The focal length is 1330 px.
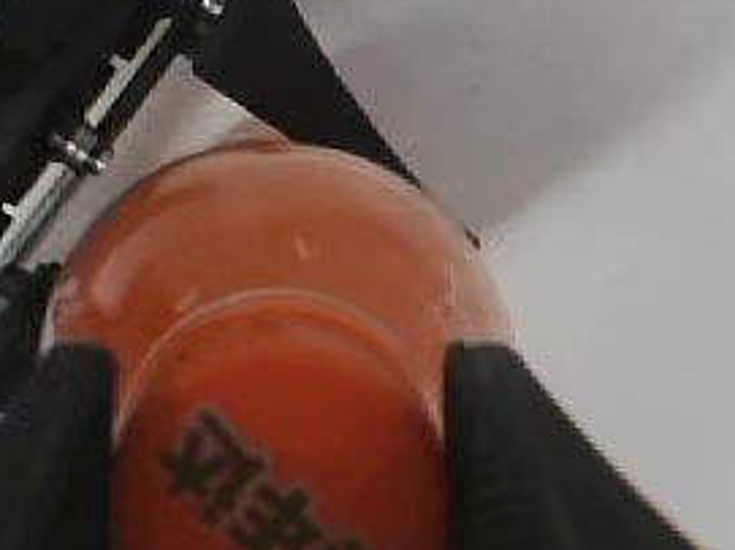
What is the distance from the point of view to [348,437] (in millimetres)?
109

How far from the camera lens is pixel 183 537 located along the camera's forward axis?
0.359 ft

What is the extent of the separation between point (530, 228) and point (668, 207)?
36 mm

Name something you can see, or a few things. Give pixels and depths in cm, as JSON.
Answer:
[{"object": "cap", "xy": [283, 521], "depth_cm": 10.9}]

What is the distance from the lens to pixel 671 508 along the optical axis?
361mm

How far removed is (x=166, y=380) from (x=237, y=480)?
0.033 ft

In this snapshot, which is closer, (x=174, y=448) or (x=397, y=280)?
(x=174, y=448)

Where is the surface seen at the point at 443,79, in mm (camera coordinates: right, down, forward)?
(20, -51, 348)

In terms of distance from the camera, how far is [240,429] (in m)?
0.108

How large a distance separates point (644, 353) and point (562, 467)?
267mm

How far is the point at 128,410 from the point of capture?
11.4 cm

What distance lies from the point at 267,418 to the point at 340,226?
47 mm

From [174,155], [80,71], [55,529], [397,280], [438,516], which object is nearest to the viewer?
[55,529]

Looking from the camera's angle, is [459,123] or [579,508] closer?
[579,508]

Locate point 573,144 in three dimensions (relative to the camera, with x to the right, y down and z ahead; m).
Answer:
(0.054, -0.034, 0.351)

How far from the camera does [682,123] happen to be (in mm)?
351

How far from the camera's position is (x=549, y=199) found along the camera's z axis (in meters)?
0.352

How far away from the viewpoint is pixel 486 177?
351 mm
